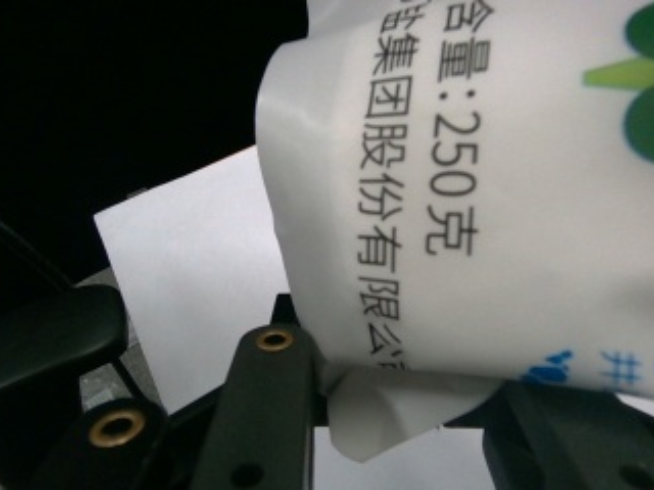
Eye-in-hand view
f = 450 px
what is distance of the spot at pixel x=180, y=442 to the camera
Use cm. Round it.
7 cm

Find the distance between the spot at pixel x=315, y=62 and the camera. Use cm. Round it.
7 cm

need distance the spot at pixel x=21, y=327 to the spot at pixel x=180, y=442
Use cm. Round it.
35 cm

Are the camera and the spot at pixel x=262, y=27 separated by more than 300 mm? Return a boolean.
true

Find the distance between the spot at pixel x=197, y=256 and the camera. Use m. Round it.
0.32 m

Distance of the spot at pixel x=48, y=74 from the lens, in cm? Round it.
66 cm

